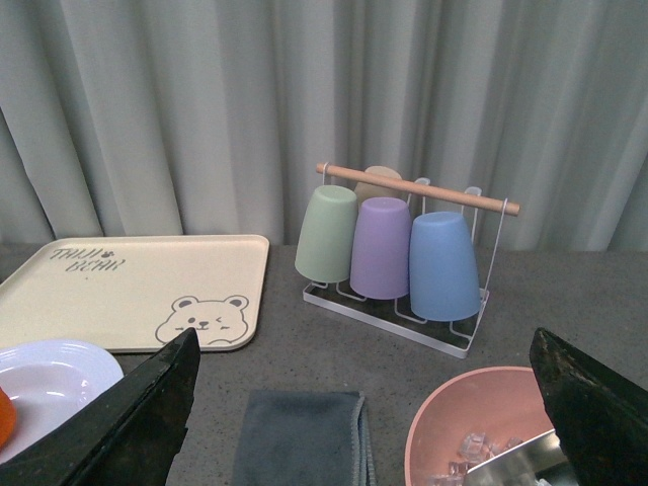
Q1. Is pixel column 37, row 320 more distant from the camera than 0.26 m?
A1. Yes

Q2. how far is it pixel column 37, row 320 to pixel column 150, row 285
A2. 0.150 m

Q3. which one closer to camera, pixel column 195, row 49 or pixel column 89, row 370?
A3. Pixel column 89, row 370

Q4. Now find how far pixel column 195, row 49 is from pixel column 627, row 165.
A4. 0.676 m

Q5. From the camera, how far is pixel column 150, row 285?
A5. 0.612 m

